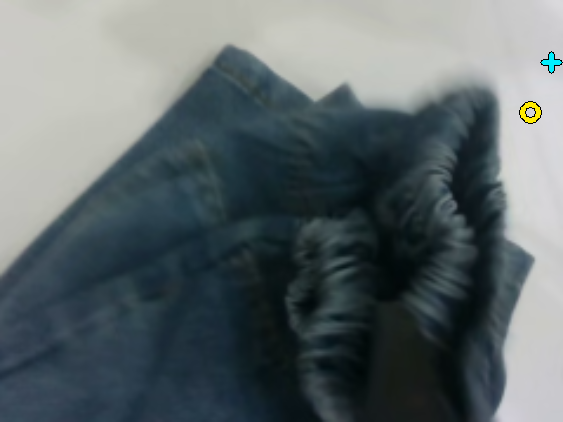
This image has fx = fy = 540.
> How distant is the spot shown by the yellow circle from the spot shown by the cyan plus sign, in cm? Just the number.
3.7
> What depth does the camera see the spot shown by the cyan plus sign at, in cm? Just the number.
30.1
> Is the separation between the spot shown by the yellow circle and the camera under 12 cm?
no
